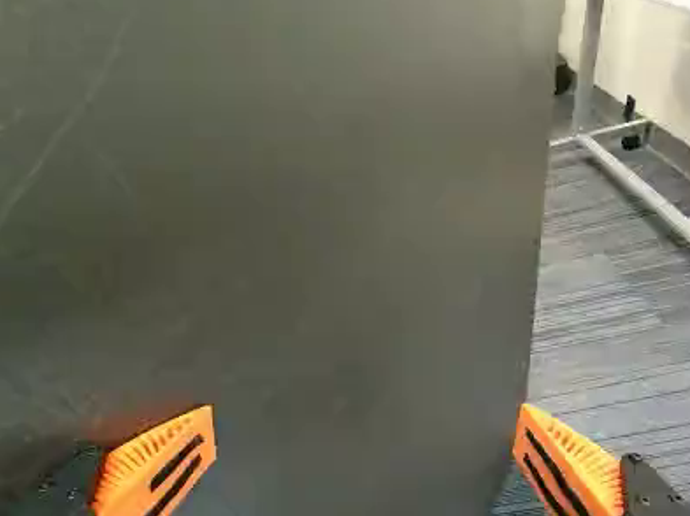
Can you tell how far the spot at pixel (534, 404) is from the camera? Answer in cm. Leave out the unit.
105
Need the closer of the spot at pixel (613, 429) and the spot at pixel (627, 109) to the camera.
spot at pixel (613, 429)
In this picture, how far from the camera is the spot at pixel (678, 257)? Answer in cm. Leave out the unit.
133
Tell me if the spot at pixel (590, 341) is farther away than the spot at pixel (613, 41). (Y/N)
N
